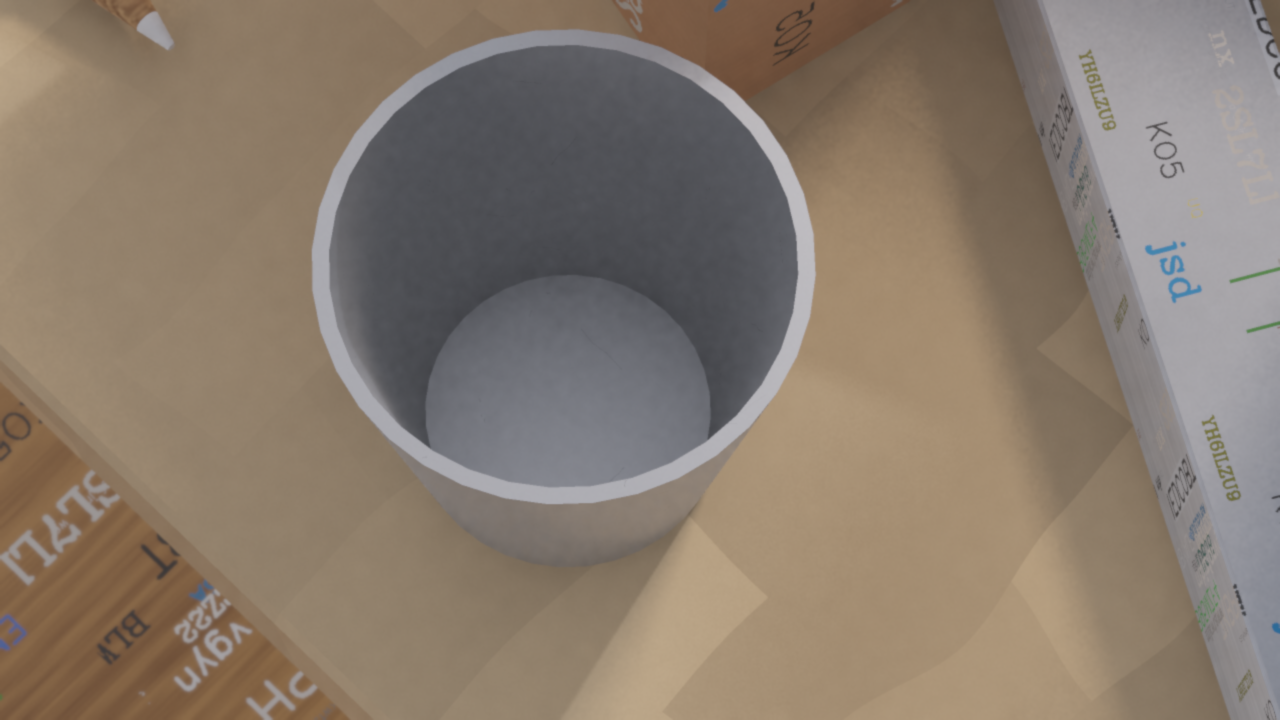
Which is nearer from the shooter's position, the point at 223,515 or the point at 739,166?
the point at 739,166

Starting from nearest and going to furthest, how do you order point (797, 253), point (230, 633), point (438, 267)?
point (797, 253) → point (438, 267) → point (230, 633)

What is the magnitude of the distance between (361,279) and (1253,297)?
16.9 cm

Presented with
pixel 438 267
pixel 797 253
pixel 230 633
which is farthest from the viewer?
pixel 230 633

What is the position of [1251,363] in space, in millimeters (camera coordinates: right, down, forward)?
(115, 1, 755)

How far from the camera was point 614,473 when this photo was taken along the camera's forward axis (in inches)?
30.91

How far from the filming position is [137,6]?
0.806 meters

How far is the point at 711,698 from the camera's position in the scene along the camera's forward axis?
77.5 centimetres

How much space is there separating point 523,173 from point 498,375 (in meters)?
0.050

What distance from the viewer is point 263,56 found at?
2.678 feet

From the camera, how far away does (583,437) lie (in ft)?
2.583

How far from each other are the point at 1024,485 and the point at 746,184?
100 millimetres

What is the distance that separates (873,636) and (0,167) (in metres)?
0.200

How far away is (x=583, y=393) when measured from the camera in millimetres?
790

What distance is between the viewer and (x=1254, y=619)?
0.740 meters

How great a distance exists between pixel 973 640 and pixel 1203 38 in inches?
4.92

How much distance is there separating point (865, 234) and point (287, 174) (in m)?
0.117

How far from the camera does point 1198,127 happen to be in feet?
2.526

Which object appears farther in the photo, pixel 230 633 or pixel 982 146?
pixel 230 633

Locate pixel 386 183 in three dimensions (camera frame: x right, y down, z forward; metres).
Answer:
(-0.046, -0.032, 0.729)

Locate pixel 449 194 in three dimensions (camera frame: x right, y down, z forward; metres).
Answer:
(-0.036, -0.031, 0.753)

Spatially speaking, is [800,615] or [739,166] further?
[800,615]

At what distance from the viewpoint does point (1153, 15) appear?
0.777 m
